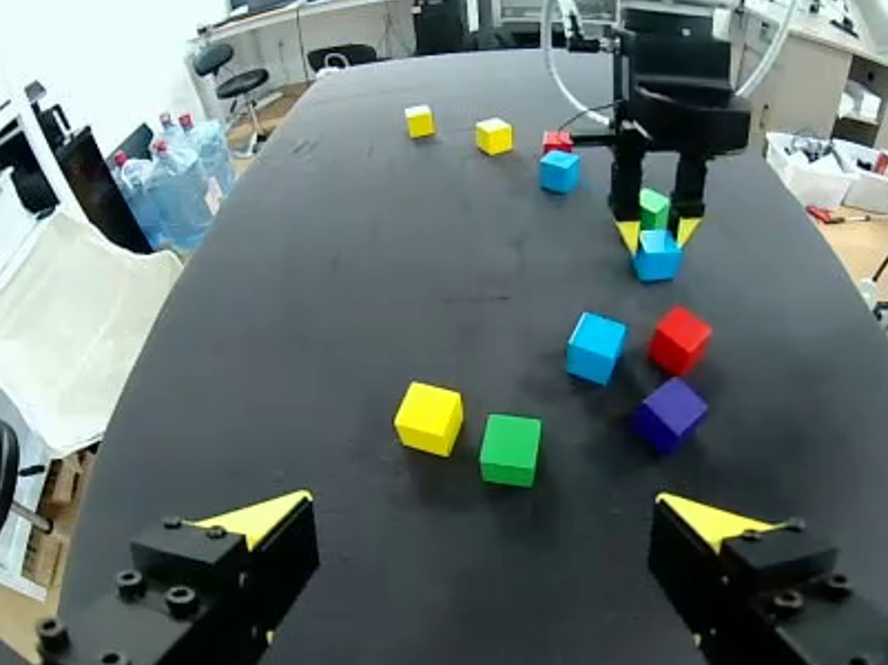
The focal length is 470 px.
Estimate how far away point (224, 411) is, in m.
0.305
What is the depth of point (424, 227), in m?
0.425
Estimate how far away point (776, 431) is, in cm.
26.6
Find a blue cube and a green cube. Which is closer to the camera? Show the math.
Blue cube: pixel (596, 344), depth ≈ 28.7 cm
Green cube: pixel (512, 437), depth ≈ 25.0 cm
Compare the depths: 25.0 < 28.7
Closer: green cube
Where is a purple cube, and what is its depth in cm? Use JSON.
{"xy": [669, 415], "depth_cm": 25.0}
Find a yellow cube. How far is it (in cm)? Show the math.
Location: (428, 420)
Endpoints: (399, 410), (459, 427)
Size in pixels = √((459 - 399)² + (427 - 410)²) = 62 px
Real size ≈ 3.6 cm
Distance = focal length × real size / size in pixels = 470 × 3.6 / 62 = 27.3 cm
